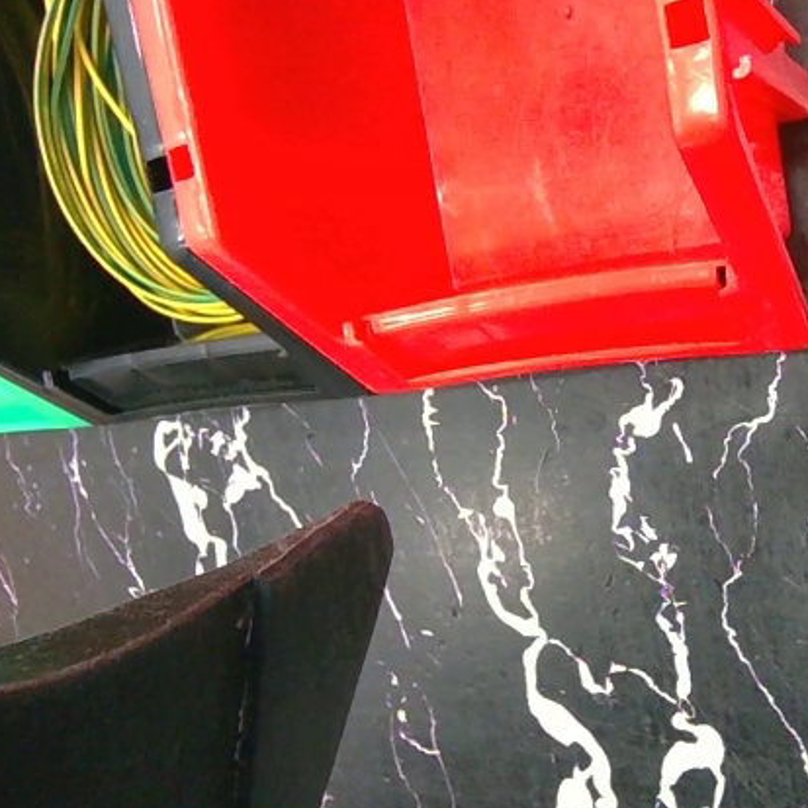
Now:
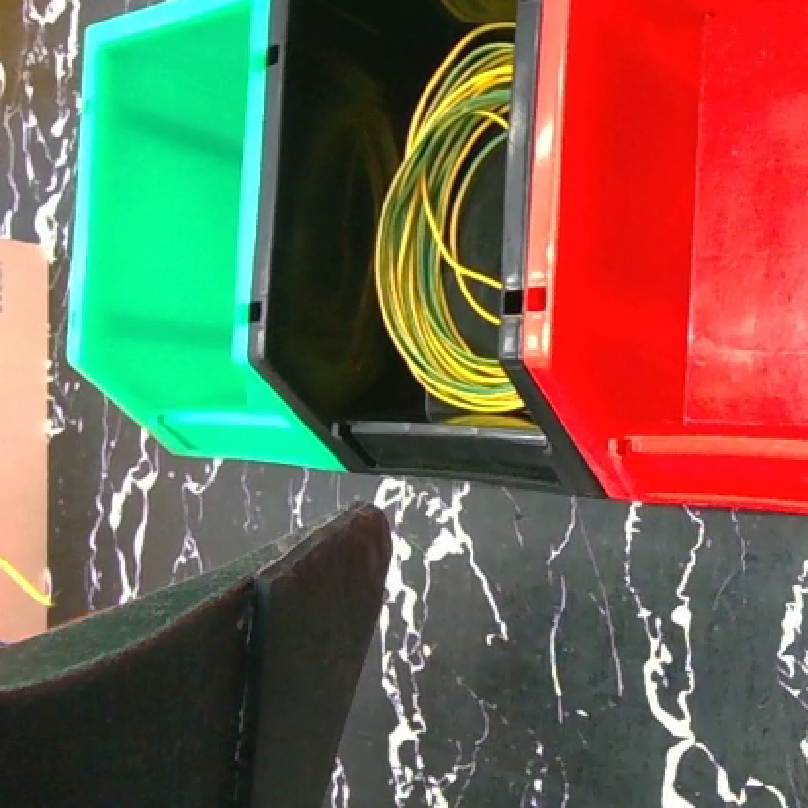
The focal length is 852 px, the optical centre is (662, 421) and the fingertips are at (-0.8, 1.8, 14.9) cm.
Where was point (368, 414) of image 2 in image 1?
[94, 353]
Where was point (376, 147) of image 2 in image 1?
[9, 15]
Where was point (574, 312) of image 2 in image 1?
[240, 172]
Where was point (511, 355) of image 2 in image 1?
[181, 243]
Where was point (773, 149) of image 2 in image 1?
out of view
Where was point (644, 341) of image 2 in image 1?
[368, 197]
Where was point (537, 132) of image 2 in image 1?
out of view
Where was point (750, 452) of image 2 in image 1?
[510, 307]
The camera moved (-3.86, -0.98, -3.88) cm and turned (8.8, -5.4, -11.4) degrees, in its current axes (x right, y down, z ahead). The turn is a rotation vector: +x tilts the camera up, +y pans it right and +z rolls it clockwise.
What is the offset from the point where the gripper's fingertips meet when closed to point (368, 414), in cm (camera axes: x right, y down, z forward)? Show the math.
Same point in image 1: (94, 353)
Lens distortion: small
Without the rotation = (94, 353) rotated by (-8.8, 5.4, 11.4) degrees = (218, 387)
Shift in x = 218 − 368 = -150 px
Pixels from centre = 218 − 662 = -444 px
Depth = (focal length × move right − pixels from centre × move ahead) ÷ shift = (852 × (-3.86) − (-444) × (-3.88)) ÷ (-150) = (-3288.72 − 1722.72) ÷ (-150) = -5011.44 ÷ (-150) = 33.4 cm
Right of the camera = (x − centre x) × depth ÷ focal length = (368 − 662) × 33.4 ÷ 852 = -11.5 cm
Down from the camera = (y − centre y) × depth ÷ focal length = (414 − 421) × 33.4 ÷ 852 = -0.3 cm
From the fingertips = (right, down, depth) − fingertips = (-11.5, -0.3, 33.4) − (-0.8, 1.8, 14.9) = (-10.7, -2.1, 18.5) cm
Would the fingertips close on that exact spot? no
